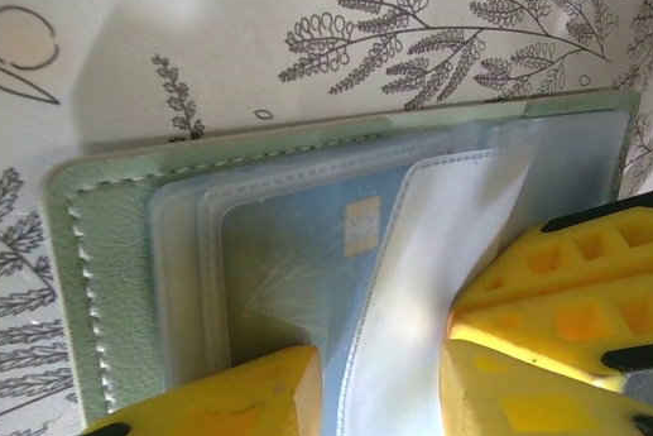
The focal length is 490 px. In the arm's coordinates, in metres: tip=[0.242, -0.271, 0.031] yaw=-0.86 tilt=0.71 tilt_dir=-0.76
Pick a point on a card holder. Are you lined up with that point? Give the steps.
Card holder: pixel (99, 262)
Going straight down, the gripper lands at: (339, 334)
Error right in the image: about -0.039 m
Error up in the image: about 0.031 m
Image right, in the arm's axes = (cos(yaw), sin(yaw)) = (cos(-0.86), sin(-0.86)) = (0.652, -0.758)
Image up, in the arm's axes = (-sin(yaw), cos(yaw)) = (0.758, 0.652)
Move = error right * image right + error up * image up = -0.039 * (0.652, -0.758) + 0.031 * (0.758, 0.652) = (-0.002, 0.050) m
New position = tip + move = (0.242, -0.271) + (-0.002, 0.050) = (0.240, -0.221) m
Length of the move = sqrt((-0.002)^2 + 0.050^2) = 0.050 m
Lined up (within 0.02 m)? 0.050 >= 0.02, so no
